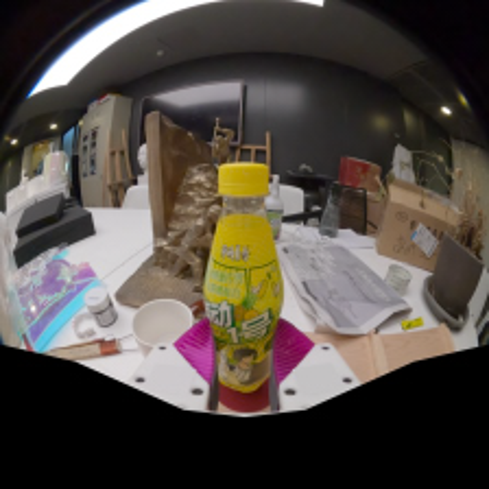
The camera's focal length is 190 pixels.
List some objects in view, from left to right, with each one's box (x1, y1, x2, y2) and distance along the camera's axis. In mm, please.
- small white jar: [85, 288, 118, 327], 251 mm
- brown rock sculpture: [116, 111, 220, 308], 445 mm
- white cup: [133, 299, 194, 356], 243 mm
- clear spray bottle: [264, 175, 284, 240], 601 mm
- cardboard box: [338, 157, 382, 192], 1578 mm

